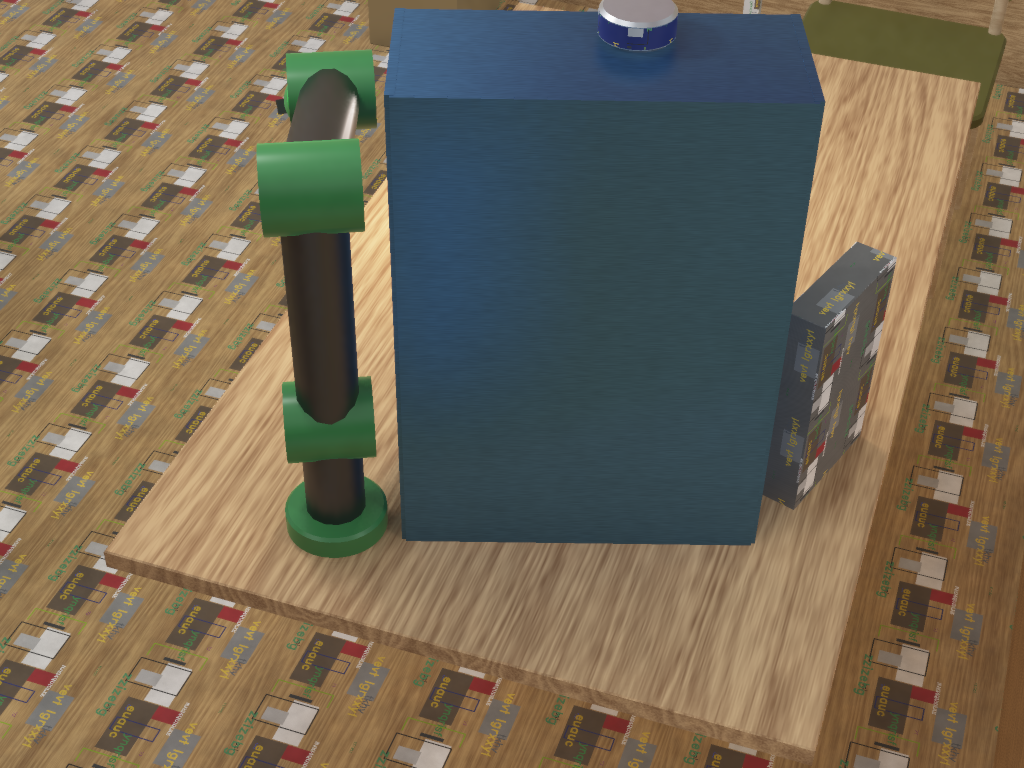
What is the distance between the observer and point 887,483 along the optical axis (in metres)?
3.096

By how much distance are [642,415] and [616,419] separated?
0.031 meters

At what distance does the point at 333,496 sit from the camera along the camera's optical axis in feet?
6.487

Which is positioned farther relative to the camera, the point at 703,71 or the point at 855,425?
the point at 855,425

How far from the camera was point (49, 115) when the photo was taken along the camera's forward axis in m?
4.097

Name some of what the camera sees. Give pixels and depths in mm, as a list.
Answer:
- can (637,24): 1683 mm

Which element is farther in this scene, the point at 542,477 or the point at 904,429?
the point at 904,429

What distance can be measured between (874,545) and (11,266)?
1980 millimetres

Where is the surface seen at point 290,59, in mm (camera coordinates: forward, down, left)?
(1976, -400, 273)

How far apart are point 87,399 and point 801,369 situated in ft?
5.824

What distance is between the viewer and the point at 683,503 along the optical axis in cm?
199.4

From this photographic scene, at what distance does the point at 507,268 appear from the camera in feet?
5.785

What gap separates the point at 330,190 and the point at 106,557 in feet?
2.115

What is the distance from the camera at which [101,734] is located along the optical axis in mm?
2613

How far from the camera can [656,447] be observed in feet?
6.343

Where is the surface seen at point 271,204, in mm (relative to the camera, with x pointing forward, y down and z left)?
(1652, -185, 248)

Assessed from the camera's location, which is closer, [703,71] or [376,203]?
[703,71]

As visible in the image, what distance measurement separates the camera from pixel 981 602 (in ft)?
9.394
